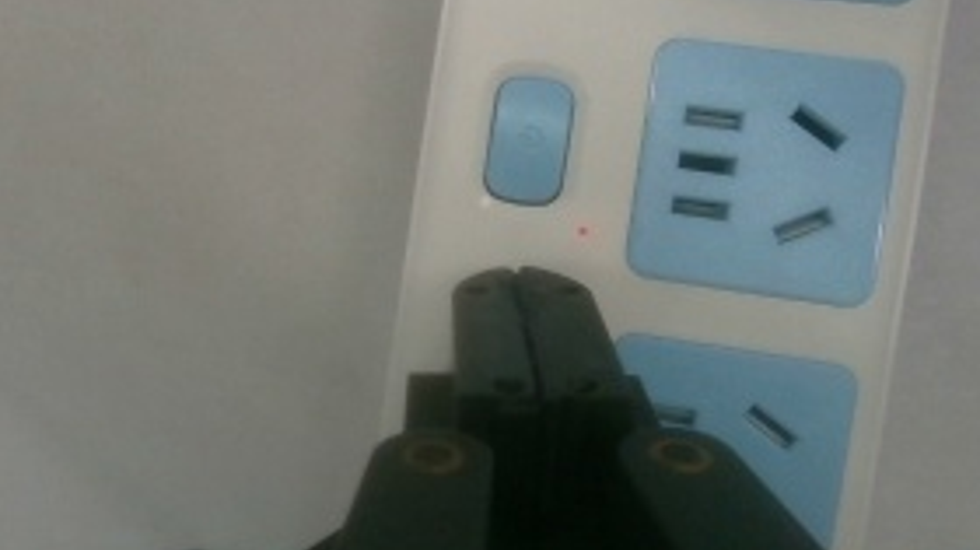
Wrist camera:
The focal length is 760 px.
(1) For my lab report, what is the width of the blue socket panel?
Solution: about 34 mm
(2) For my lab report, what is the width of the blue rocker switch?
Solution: about 11 mm
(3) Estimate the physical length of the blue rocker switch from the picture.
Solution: about 18 mm
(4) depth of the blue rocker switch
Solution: about 109 mm
